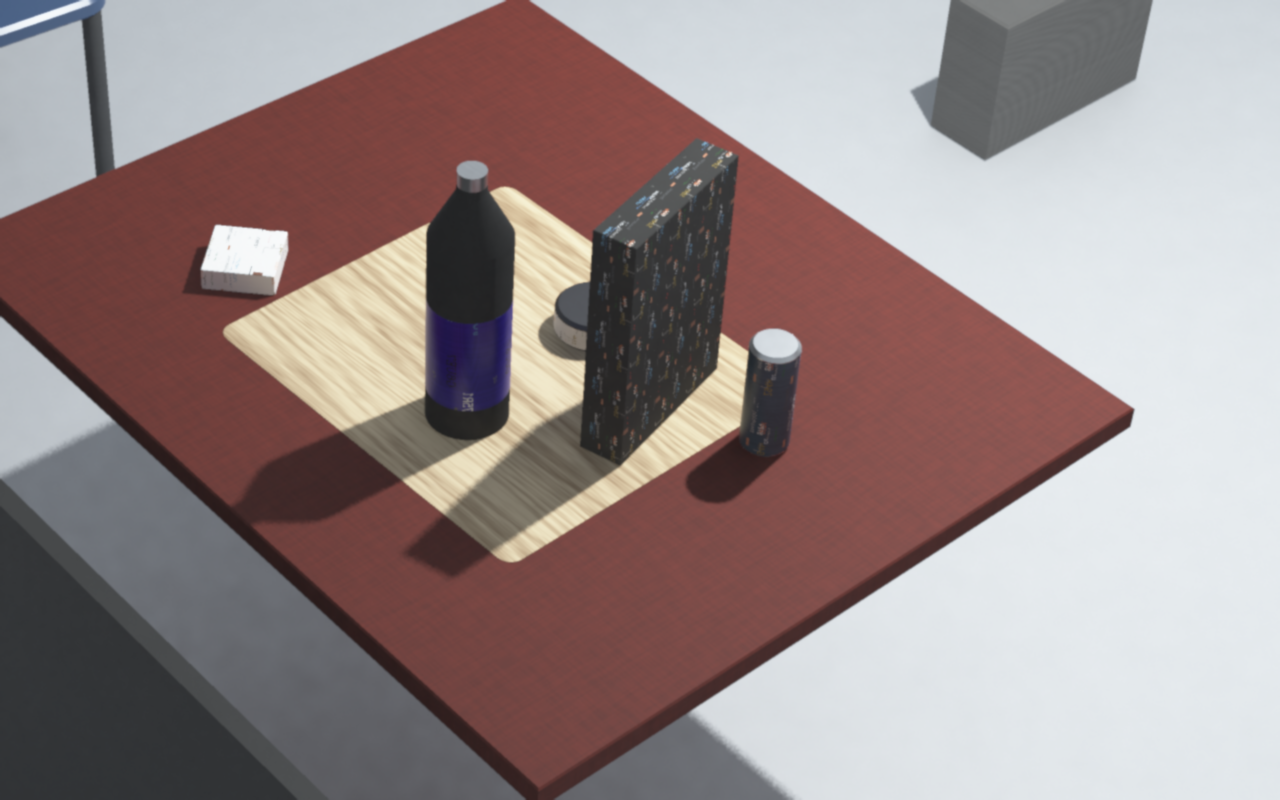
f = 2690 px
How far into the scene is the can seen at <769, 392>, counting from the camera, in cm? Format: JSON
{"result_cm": 271}

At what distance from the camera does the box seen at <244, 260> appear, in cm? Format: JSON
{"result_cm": 292}

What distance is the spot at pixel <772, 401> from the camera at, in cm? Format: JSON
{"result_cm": 272}

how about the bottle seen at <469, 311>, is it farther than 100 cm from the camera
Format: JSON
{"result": true}

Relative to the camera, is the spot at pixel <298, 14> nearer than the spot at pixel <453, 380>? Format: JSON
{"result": false}

